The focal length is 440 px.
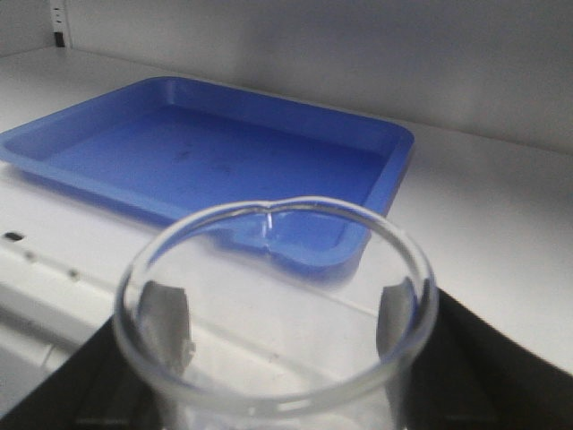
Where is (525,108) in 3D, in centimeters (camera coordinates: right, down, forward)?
(27.8, -10.6, 51.4)

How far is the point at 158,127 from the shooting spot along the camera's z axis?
48.8cm

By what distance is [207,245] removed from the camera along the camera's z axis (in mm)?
120

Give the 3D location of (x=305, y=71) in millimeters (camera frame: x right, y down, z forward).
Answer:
(28, -176, 602)

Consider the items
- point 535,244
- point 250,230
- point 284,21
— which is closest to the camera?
point 250,230

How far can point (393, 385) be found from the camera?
3.16 inches

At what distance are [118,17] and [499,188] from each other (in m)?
0.595

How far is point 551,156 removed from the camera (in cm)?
51.4

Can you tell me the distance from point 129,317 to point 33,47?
78.4 centimetres

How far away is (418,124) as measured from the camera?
57.1 cm

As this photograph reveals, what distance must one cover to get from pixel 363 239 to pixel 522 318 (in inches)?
4.60

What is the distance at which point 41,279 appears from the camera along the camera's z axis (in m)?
0.289

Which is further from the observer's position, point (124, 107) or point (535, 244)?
point (124, 107)

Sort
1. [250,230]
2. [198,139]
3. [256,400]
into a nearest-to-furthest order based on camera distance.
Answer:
[256,400] → [250,230] → [198,139]

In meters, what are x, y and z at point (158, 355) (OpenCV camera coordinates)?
(-0.026, 0.032, 0.093)

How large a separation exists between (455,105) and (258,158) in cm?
26.6

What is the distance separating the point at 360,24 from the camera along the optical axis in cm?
54.7

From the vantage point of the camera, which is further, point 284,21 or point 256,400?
point 284,21

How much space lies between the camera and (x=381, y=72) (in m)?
0.561

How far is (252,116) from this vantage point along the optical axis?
1.697 feet

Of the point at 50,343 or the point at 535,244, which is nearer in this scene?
the point at 50,343

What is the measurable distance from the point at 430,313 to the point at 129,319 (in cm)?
6.0
